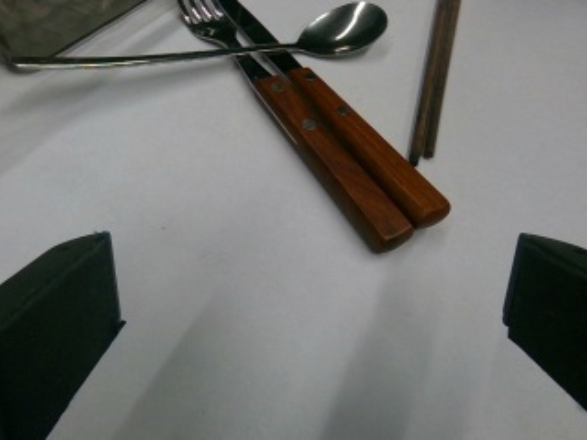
What's the distance to the surface at (268, 396) from the camera position, in millimetres?

113 mm

Can you tell how far the surface at (393, 151) is from the camera, in millimetres?

159 mm

If I'm looking through this camera, how far away is the surface at (246, 127), in millimetres?

176 mm

